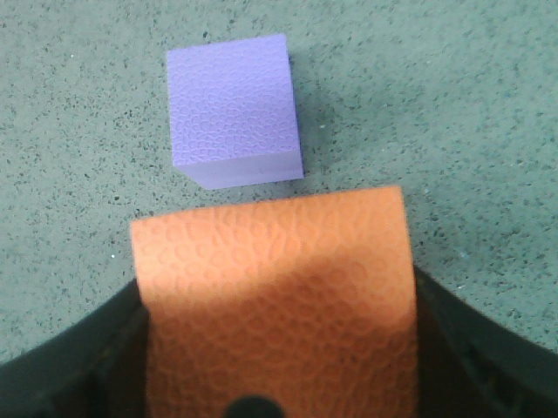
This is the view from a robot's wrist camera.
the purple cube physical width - 59 mm
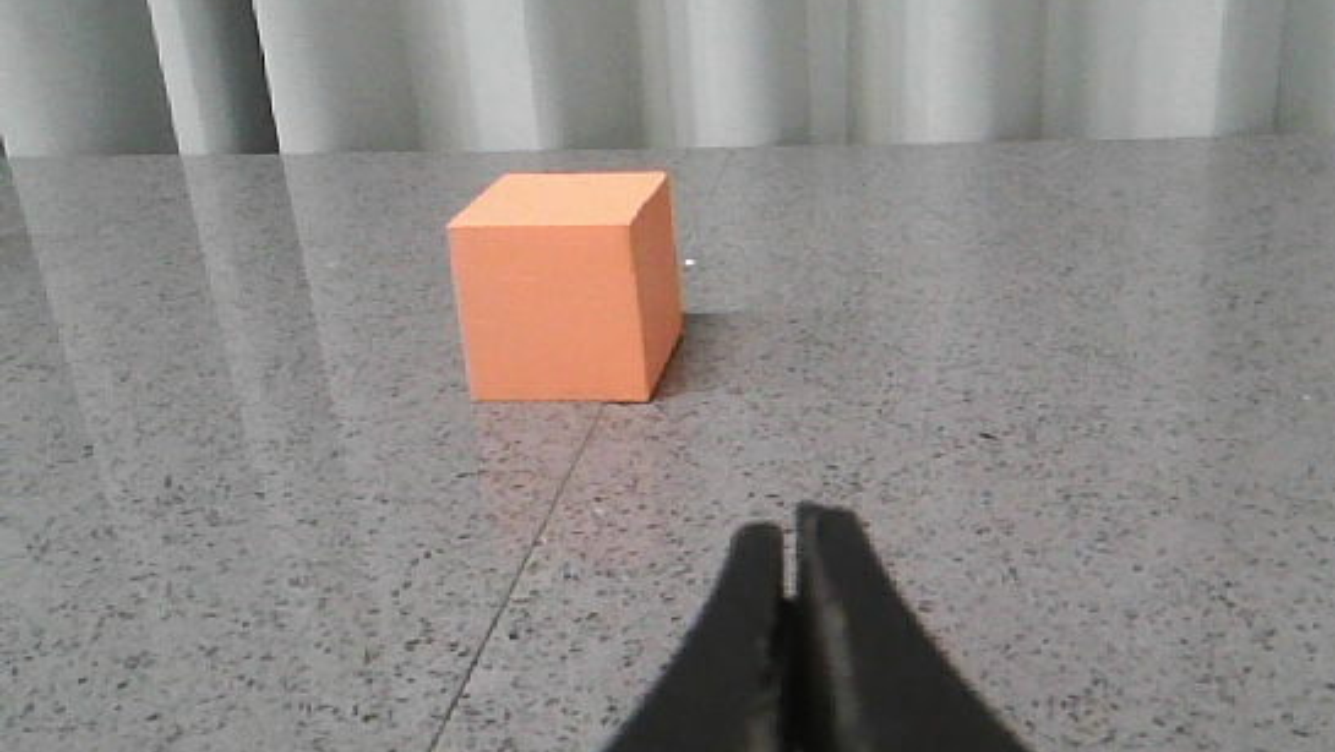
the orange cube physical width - 79 mm
